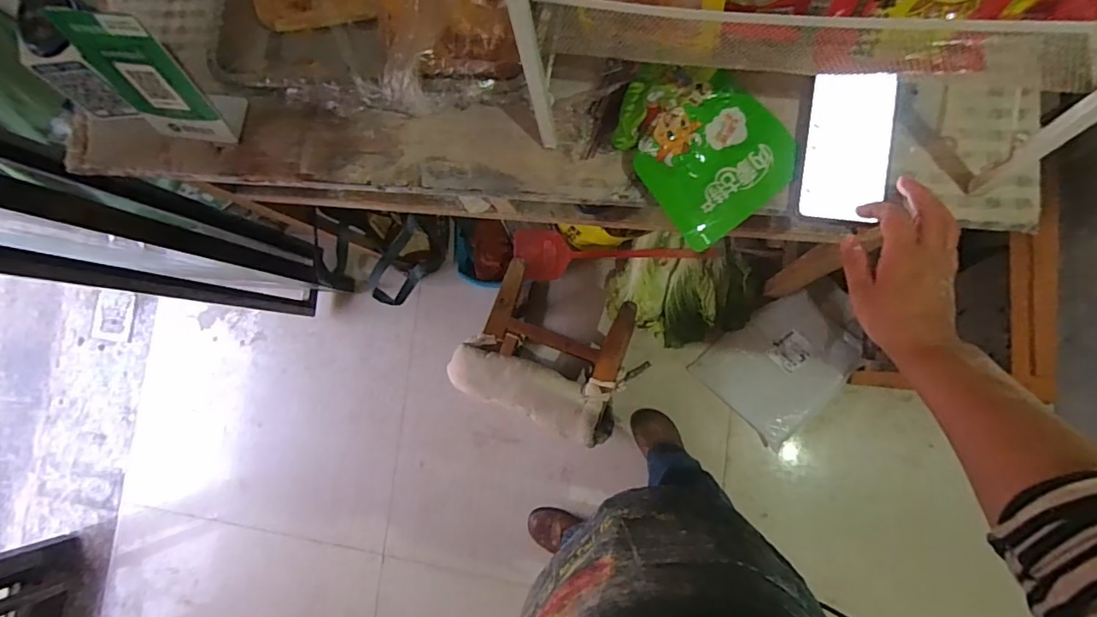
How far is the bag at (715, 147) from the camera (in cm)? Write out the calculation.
Opposite edges: (641, 66), (756, 212)
True span ≈ 18.0 cm
Span in the image = sqrt((756 - 641)^2 + (212 - 66)^2) = 186 px
Focal length ≈ 510 px
Depth = focal length * true span / span in the image = 510 * 18.0 / 186 = 49.4 cm
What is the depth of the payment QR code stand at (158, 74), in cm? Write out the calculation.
Opposite edges: (52, 6), (236, 143)
True span ≈ 25.0 cm
Span in the image = sqrt((236 - 52)^2 + (143 - 6)^2) = 229 px
Depth = focal length * true span / span in the image = 510 * 25.0 / 229 = 55.7 cm
